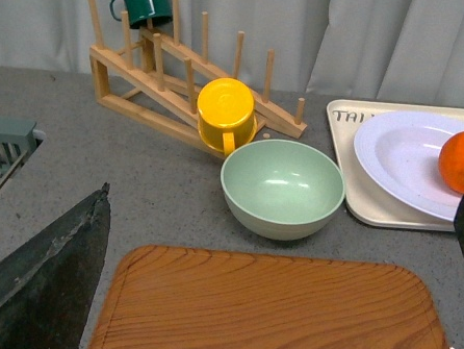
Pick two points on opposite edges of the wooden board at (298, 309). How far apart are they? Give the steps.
Actual size ≈ 30.6 cm
Endpoints: (102, 309), (434, 309)
Size in pixels = 434 - 102 = 332 px
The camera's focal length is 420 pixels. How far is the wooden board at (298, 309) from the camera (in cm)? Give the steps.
Depth = focal length * actual size / size in pixels = 420 * 30.6 / 332 = 38.7 cm
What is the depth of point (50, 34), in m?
0.725
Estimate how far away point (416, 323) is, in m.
0.376
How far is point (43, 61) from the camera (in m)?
0.752
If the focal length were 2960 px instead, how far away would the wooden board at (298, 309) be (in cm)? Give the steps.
Depth = focal length * actual size / size in pixels = 2960 * 30.6 / 332 = 272.8 cm
